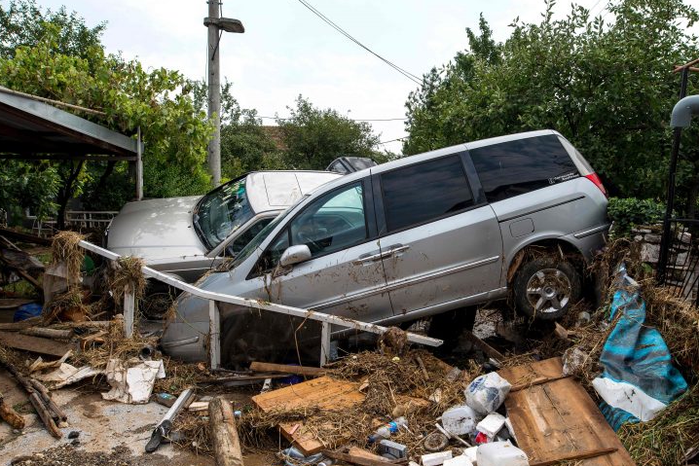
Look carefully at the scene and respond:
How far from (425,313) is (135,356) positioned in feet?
9.51

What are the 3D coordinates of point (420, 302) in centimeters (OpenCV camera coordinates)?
(71, 69, 614)

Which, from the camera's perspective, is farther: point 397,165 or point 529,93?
point 529,93

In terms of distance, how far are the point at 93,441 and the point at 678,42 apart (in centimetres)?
870

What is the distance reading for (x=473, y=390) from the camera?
16.5 ft

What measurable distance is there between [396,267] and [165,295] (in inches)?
114

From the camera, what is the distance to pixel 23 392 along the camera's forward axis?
5639 millimetres

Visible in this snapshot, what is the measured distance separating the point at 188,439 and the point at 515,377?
9.12 feet

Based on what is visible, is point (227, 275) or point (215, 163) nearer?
point (227, 275)

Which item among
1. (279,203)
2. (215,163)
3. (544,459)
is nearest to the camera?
(544,459)

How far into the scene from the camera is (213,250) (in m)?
7.45

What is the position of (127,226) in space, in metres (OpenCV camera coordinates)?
(-2.92, -0.08, 8.33)

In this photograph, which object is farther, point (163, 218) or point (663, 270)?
point (163, 218)

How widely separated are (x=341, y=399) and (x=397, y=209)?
199 centimetres

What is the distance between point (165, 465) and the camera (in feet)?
14.9

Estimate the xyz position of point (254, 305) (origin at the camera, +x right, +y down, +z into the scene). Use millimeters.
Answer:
(-907, 704, 5971)

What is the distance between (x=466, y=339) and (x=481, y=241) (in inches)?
53.2

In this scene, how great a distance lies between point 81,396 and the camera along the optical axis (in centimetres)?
577

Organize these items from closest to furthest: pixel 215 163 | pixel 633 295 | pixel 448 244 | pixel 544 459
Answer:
pixel 544 459 → pixel 633 295 → pixel 448 244 → pixel 215 163

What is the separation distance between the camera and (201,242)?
7.81 m

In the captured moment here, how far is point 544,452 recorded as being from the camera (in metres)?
4.27

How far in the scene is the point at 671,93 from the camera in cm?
820

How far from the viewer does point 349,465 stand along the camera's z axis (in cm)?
440
